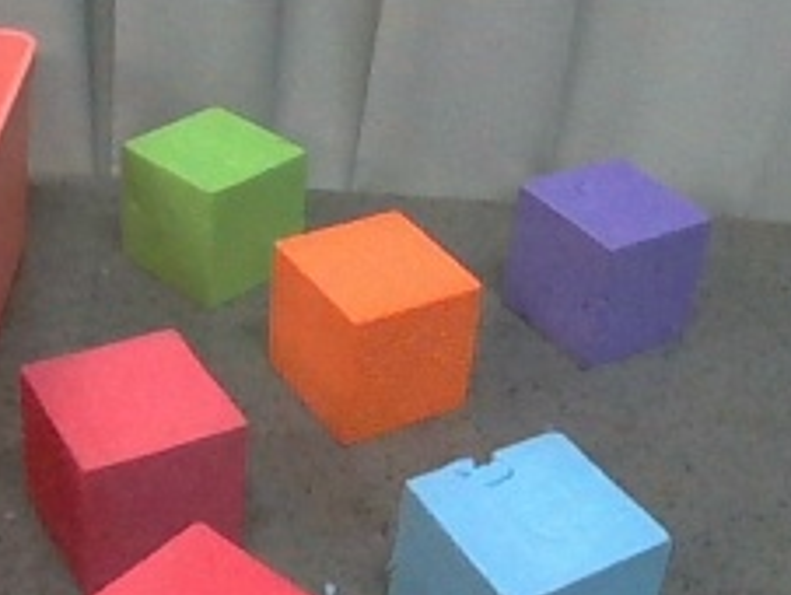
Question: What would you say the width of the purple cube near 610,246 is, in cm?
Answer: 8.3 cm.

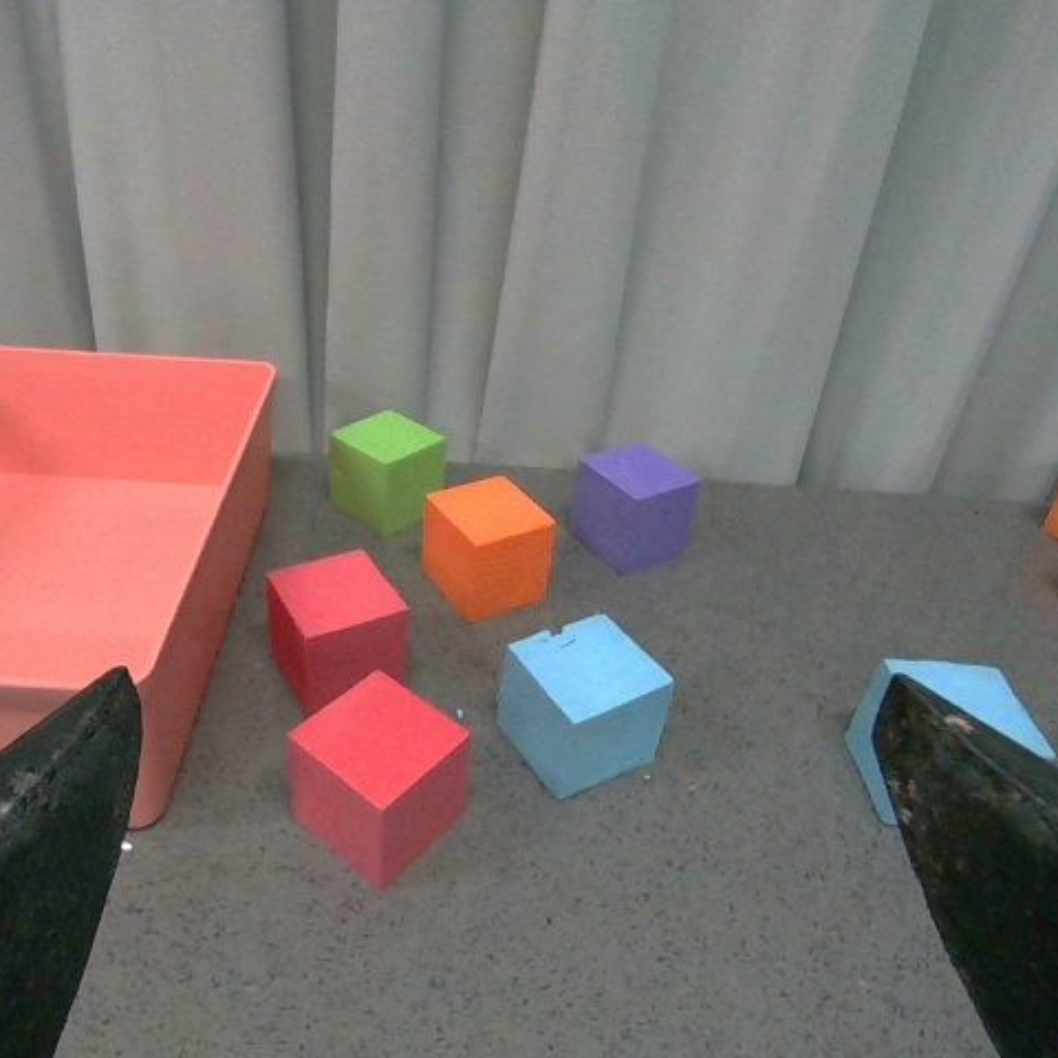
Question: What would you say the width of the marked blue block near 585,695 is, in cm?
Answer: 8.7 cm.

